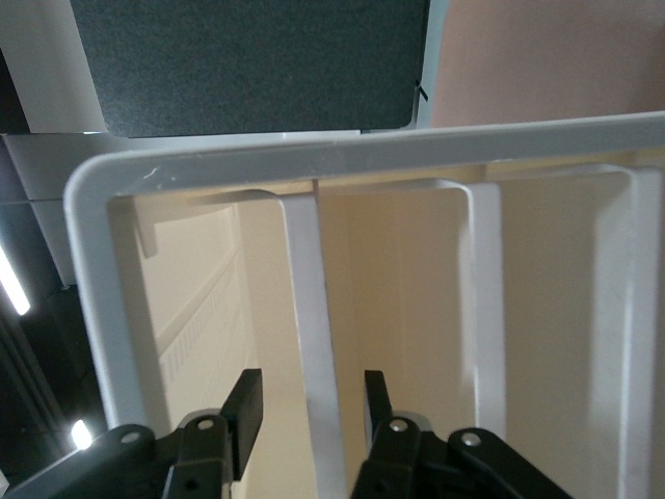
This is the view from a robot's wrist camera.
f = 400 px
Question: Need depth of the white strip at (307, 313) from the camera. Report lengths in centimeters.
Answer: Around 14.0 centimeters.

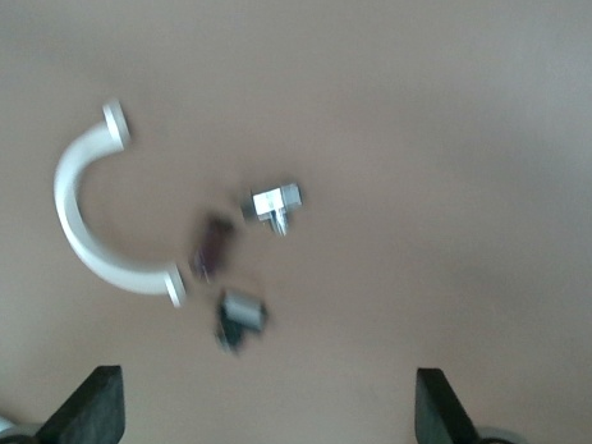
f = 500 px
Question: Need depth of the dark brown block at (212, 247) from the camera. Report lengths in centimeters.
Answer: Around 48.8 centimeters.

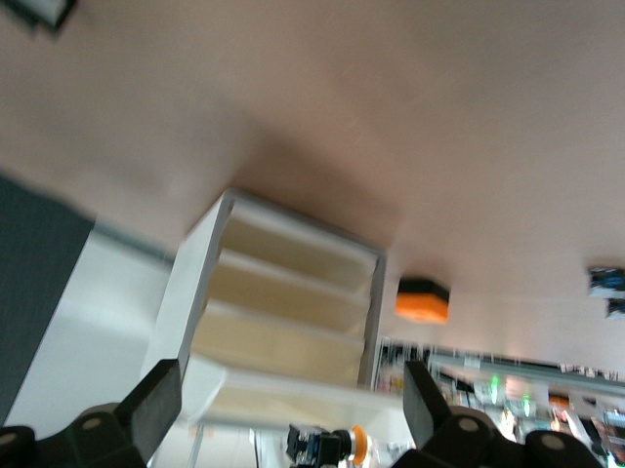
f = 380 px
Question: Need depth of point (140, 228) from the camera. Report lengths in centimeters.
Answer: Around 81.0 centimeters.

